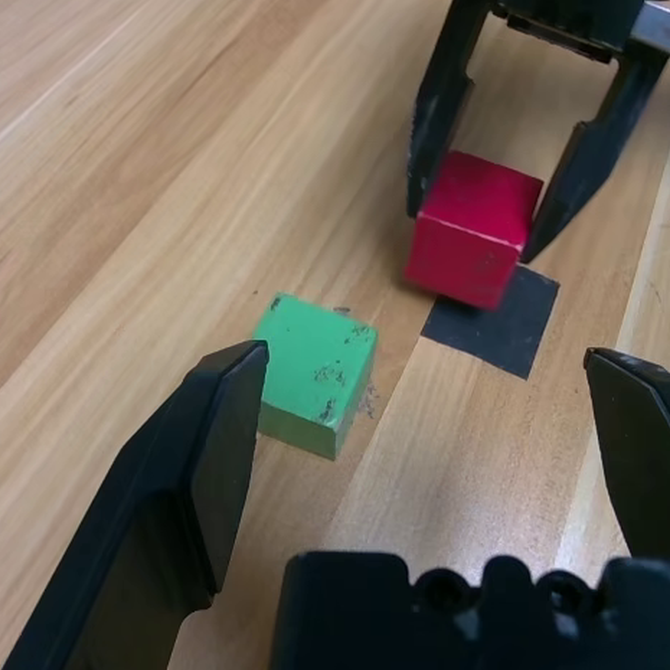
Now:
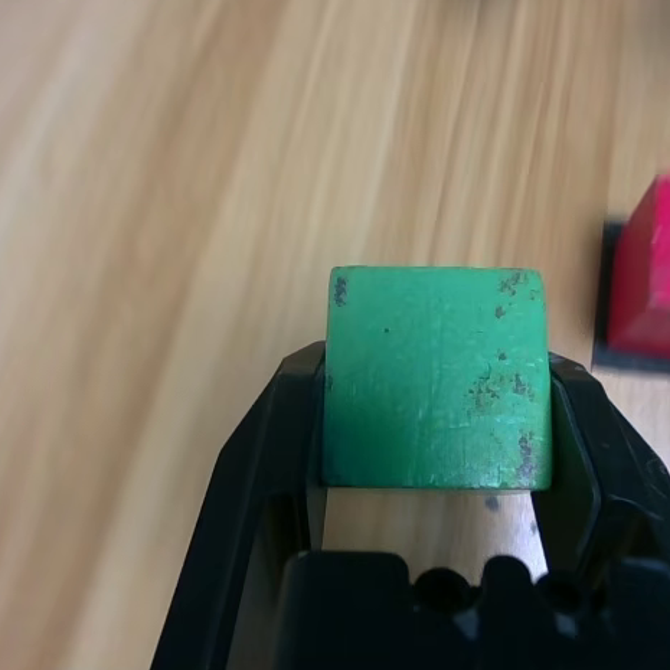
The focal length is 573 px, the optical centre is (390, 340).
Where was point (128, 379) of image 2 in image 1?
[86, 256]
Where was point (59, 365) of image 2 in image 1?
[35, 232]
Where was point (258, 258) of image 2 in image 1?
[211, 203]
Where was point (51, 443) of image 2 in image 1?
[10, 282]
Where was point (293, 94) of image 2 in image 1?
[274, 105]
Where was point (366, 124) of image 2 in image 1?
[319, 139]
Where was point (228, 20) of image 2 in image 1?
[244, 43]
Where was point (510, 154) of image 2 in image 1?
hidden
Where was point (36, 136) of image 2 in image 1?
[73, 75]
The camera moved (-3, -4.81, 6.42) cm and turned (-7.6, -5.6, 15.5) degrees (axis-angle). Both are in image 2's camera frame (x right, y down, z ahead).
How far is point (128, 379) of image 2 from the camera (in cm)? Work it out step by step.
Same point in image 1: (86, 256)
Lens distortion: small
With the camera's turn undone = (86, 256) rotated by (7.6, 5.6, -15.5) degrees = (128, 259)
Disparity in y = 259 - 379 = -120 px
Pixels from centre = 259 - 340 = -81 px
Depth = (focal length * move down - pixels from centre * move ahead) / disparity = (573 * (-4.81) - (-81) * 6.42) / (-120) = (-2756.13 - (-520.02)) / (-120) = -2236.11 / (-120) = 18.6 cm
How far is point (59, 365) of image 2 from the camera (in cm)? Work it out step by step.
Same point in image 1: (35, 232)
Lens distortion: small
With the camera's turn undone = (35, 232) rotated by (7.6, 5.6, -15.5) degrees = (76, 250)
Disparity in y = 250 - 365 = -115 px
Pixels from centre = 250 - 340 = -90 px
Depth = (focal length * move down - pixels from centre * move ahead) / disparity = (573 * (-4.81) - (-90) * 6.42) / (-115) = (-2756.13 - (-577.8)) / (-115) = -2178.33 / (-115) = 18.9 cm
